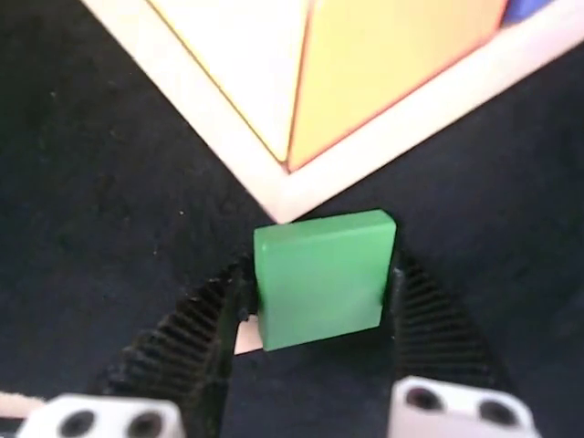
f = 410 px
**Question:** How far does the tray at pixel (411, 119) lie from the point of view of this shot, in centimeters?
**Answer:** 9.4 centimeters

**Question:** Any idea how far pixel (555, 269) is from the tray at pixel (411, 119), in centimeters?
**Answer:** 6.3 centimeters

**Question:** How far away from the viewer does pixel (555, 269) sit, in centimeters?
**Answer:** 11.5 centimeters

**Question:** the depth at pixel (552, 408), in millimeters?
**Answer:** 143 millimeters

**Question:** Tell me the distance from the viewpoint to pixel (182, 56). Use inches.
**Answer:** 3.5 inches

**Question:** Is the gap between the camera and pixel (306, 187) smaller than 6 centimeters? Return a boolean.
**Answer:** false

